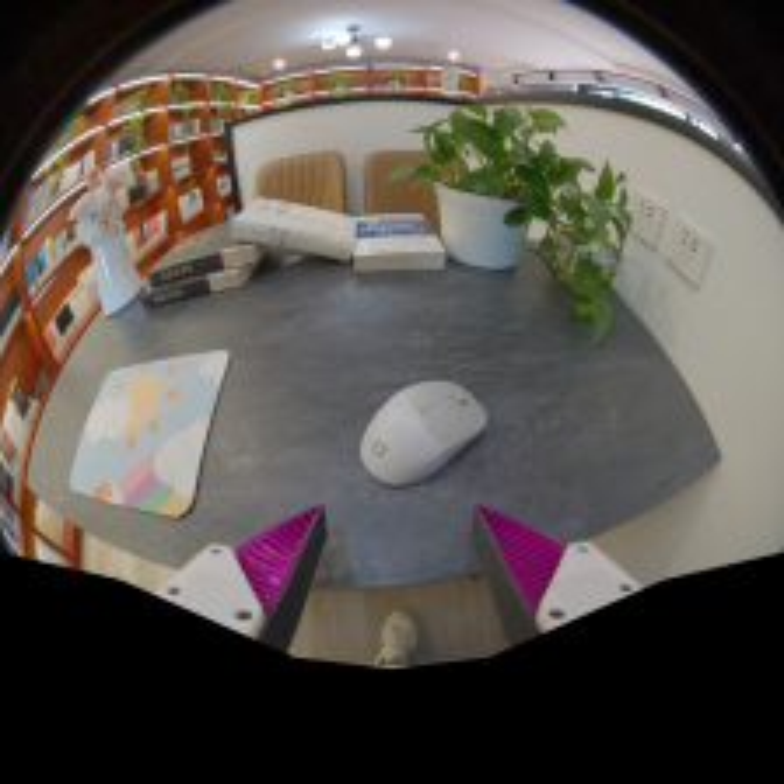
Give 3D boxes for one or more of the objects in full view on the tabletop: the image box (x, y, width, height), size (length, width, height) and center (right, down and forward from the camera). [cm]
- white computer mouse: [360, 382, 126, 104], [9.7, 5.9, 4.1], [2.5, 3.2, 23.5] cm

